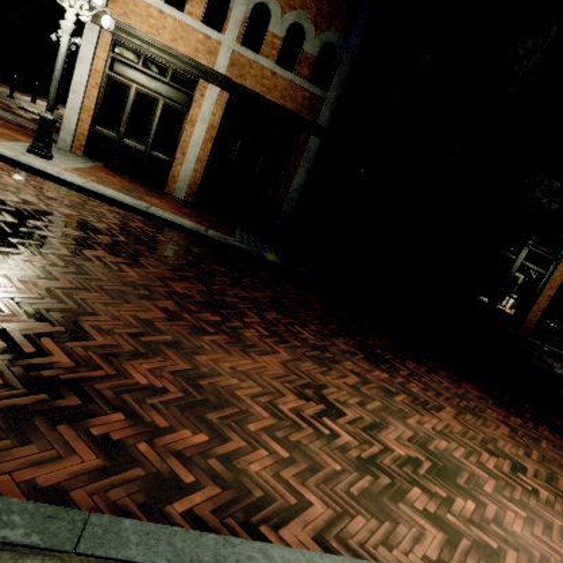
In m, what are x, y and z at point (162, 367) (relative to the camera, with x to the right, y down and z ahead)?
(-1.03, 0.79, 3.87)

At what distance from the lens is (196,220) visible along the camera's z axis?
10.7 m

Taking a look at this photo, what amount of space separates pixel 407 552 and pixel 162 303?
149 inches

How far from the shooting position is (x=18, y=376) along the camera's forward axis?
3068 millimetres

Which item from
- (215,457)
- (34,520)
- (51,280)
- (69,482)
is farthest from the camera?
(51,280)

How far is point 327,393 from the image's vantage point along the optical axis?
4636mm

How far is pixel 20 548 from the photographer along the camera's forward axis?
1.77m

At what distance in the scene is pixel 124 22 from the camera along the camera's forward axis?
39.3 feet

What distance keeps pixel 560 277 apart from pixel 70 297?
16708 millimetres

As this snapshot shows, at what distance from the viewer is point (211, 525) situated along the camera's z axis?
237 centimetres

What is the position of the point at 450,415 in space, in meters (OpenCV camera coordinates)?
(2.27, 1.81, 5.44)

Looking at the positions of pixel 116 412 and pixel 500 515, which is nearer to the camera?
pixel 116 412

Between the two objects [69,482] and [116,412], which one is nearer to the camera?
[69,482]

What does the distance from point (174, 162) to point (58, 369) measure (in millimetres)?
10405

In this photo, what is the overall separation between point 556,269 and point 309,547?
16.5 meters

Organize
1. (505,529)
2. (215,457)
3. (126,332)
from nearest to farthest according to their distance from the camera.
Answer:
1. (215,457)
2. (505,529)
3. (126,332)

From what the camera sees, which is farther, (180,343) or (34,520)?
(180,343)

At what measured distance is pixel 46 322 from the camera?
390 centimetres

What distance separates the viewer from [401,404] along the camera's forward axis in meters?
5.16

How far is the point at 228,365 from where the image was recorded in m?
4.39

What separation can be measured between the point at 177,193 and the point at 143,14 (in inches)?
168

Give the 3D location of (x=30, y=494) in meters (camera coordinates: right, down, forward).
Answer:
(-1.26, 1.09, 2.20)

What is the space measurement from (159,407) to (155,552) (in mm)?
1435
